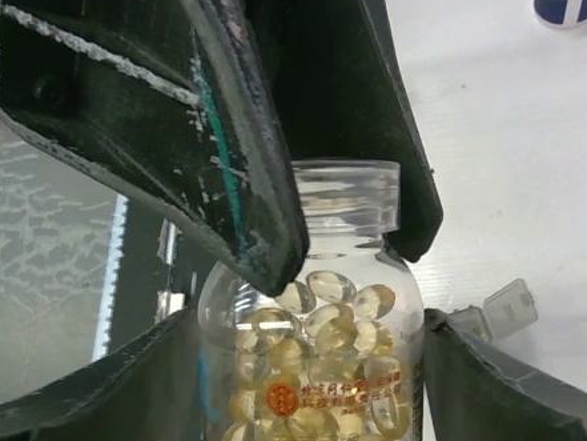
I need to know: is point 454,159 nearer the camera than point 195,124 is? Answer yes or no.

no

Length of the straight line joining point 116,24 and point 181,205 in centimetres? Just the number.

4.2

how far between point 225,217 and point 413,320
Report lengths in centimetres. Just the number.

4.6

is the camera less than 24 cm away from point 225,217
Answer yes or no.

yes

what depth is point 116,24 at
Report lengths in centimetres. Just the number.

11.4

So how far away from us is point 413,320 in this picture in centimetres? Just the number.

11.1

Point 429,289 or point 181,205, which one's closer?

point 181,205

I'd like to know the distance between point 195,124 and point 454,159. Report lengths in centimetres. Just the number.

33.4

